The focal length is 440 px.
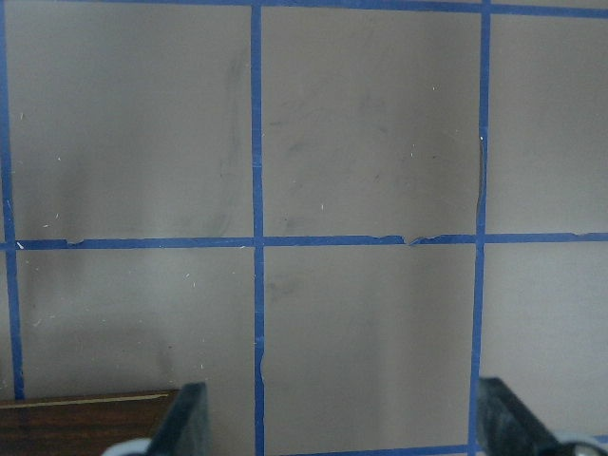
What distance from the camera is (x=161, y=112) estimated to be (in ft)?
1.41

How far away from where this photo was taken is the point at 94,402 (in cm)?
43.0

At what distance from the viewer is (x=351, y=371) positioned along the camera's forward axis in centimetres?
47.5

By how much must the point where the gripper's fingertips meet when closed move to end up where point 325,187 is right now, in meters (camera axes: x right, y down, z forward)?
(0.008, -0.101, 0.292)

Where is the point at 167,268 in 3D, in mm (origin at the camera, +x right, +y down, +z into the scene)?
(-139, 39, 447)

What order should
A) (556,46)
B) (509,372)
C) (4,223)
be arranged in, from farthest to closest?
(509,372)
(556,46)
(4,223)

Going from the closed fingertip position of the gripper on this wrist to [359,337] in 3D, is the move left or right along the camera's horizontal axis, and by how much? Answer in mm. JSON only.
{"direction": "right", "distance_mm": 46}

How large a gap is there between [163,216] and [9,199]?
5.79 inches

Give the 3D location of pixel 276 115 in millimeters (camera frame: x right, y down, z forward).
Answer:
(-28, -114, 441)

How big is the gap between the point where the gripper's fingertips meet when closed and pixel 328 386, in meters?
0.33

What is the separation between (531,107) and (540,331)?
0.24 meters

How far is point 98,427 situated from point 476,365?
0.40 meters

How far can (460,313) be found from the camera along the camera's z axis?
47.9 centimetres

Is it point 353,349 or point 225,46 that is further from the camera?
point 353,349

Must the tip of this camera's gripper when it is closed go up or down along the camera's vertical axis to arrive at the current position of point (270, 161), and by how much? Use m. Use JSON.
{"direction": "up", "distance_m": 0.127}

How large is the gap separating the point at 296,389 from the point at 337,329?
0.08m

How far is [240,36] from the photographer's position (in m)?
0.43

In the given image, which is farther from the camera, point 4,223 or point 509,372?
point 509,372

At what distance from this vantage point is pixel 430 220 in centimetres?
46.6

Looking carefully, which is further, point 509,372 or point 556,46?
point 509,372

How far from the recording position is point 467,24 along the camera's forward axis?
1.468 feet

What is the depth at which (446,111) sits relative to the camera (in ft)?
1.49

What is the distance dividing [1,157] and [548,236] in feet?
1.85

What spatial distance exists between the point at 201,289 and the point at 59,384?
0.572 feet

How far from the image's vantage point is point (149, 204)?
0.44 meters

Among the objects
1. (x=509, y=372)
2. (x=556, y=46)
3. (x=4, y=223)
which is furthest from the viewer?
(x=509, y=372)

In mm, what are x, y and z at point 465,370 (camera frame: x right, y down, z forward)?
(176, 156, 486)
